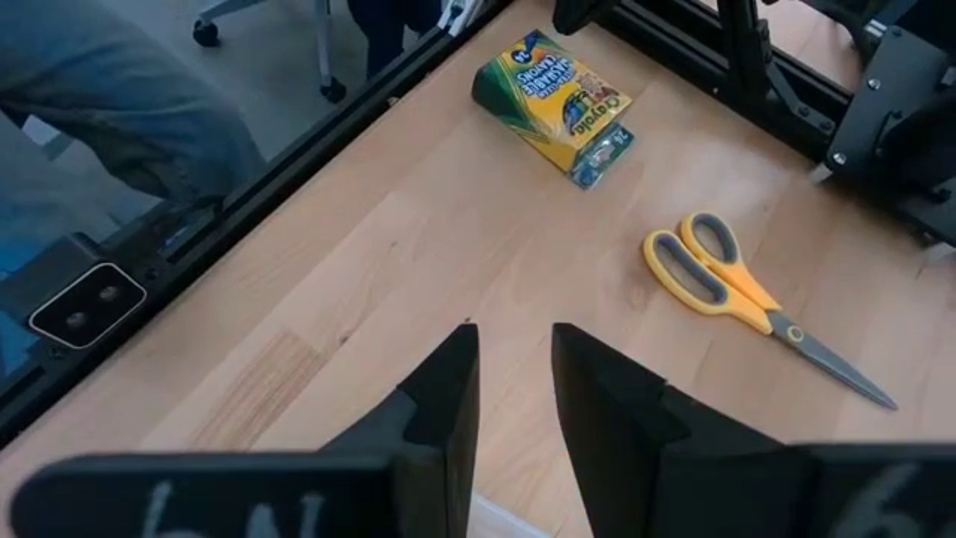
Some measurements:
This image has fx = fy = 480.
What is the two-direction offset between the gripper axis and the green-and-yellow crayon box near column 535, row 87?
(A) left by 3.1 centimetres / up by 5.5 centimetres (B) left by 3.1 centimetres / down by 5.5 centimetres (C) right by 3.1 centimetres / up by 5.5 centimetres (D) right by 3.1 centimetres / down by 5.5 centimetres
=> C
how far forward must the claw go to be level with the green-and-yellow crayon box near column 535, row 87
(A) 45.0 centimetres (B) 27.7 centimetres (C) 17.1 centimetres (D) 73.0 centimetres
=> B
